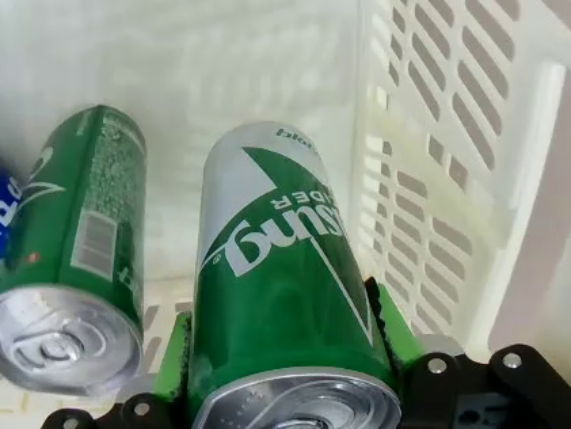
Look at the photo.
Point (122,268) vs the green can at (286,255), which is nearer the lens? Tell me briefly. the green can at (286,255)
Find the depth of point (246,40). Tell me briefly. Approximately 22.3 centimetres.
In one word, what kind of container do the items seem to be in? Basket
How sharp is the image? Slightly soft, but clear enough
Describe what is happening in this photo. A gripper with black and green fingers is around a green and white drink can with a silver end. Another green can is to its left, and part of something blue shows at the left edge. Behind them is a white plastic surface with slotted openings.
